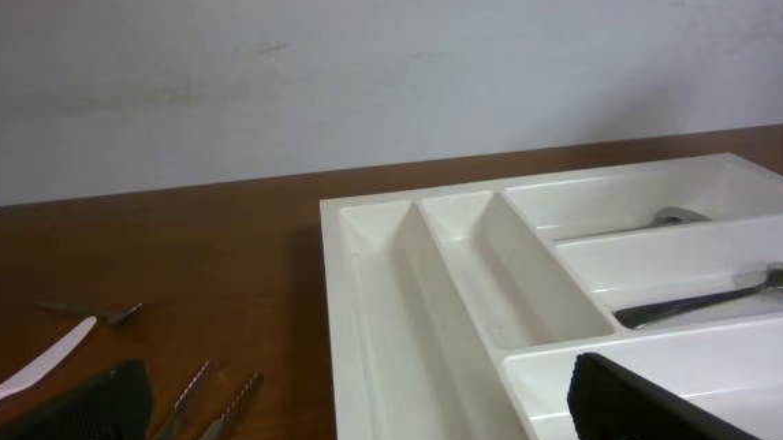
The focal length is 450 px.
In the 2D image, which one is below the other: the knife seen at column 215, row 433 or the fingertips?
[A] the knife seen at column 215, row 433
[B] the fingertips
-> A
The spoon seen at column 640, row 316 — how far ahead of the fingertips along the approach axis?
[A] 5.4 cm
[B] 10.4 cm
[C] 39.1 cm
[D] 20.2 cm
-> D
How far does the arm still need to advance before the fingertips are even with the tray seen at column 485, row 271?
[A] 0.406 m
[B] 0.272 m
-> B
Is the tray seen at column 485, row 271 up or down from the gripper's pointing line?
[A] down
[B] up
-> A
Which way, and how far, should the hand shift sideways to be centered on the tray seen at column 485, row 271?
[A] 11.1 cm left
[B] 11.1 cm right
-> B
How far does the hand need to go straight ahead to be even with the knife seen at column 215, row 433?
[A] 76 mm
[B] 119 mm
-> B
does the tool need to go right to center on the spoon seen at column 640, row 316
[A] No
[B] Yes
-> B
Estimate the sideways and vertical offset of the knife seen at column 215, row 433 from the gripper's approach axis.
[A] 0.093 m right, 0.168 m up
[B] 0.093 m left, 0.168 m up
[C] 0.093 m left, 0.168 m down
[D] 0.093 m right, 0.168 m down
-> C
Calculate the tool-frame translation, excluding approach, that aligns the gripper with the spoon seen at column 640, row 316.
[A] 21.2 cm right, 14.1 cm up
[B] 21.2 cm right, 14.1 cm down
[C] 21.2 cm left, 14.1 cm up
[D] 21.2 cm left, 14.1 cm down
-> B
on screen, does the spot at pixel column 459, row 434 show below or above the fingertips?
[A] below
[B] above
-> A
